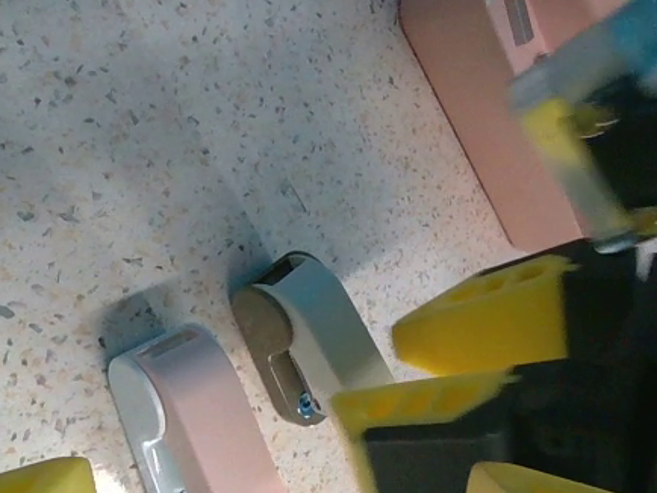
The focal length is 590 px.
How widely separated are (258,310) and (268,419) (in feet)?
0.155

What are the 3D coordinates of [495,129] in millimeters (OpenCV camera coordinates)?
(77, -54, 285)

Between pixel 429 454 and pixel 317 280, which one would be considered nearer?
pixel 429 454

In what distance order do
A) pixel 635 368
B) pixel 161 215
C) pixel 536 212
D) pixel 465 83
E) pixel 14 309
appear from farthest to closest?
pixel 536 212 > pixel 465 83 > pixel 161 215 > pixel 14 309 > pixel 635 368

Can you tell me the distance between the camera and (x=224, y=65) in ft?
0.665

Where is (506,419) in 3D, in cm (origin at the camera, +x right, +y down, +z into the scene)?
(3.6, 3.5, 12.0)

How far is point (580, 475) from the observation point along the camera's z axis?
0.375ft

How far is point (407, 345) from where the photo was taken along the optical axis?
208 millimetres

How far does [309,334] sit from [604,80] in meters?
0.111

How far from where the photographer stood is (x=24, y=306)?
5.96 inches

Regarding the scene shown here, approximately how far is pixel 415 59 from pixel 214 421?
0.199 meters

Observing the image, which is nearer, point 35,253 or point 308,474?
point 35,253

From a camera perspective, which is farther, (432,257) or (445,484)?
(432,257)

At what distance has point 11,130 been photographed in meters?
0.150

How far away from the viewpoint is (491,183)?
0.317 meters

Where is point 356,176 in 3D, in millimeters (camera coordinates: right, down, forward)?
(11, -29, 251)

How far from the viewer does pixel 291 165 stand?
225mm

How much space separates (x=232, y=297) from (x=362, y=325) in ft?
0.149

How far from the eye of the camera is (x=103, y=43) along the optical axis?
17.0 cm

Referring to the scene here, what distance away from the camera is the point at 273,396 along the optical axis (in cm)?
21.3

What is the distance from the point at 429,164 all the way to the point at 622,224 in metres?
0.182

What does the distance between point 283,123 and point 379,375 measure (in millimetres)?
99

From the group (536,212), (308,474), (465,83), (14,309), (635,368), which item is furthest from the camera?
(536,212)
